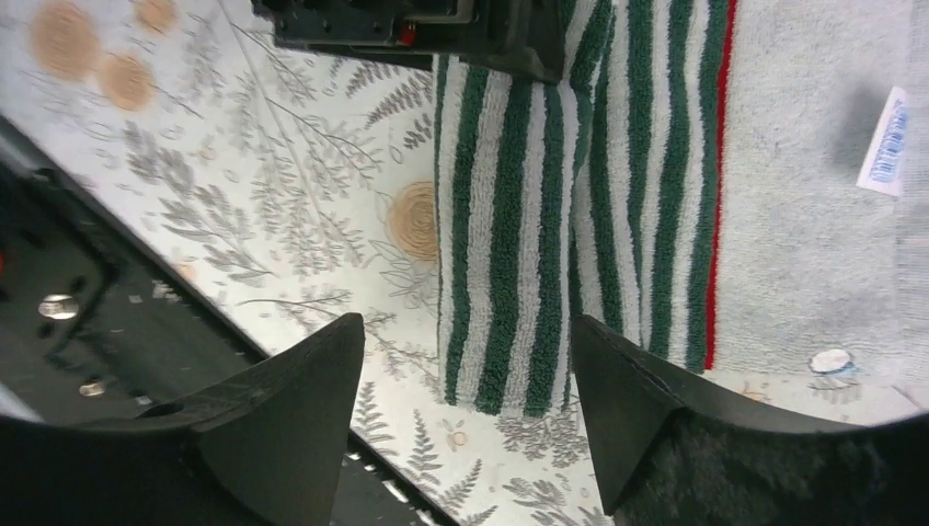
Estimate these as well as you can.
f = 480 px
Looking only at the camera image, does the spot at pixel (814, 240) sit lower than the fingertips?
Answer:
No.
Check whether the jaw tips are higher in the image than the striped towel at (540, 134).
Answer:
No.
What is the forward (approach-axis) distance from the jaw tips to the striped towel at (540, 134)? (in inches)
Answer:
2.7in.
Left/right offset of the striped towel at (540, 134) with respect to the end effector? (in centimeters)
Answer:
Right 2.7cm.
